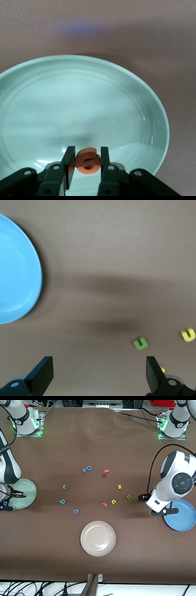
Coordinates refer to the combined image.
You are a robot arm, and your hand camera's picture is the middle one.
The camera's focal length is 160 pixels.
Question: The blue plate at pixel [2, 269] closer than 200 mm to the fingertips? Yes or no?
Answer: no

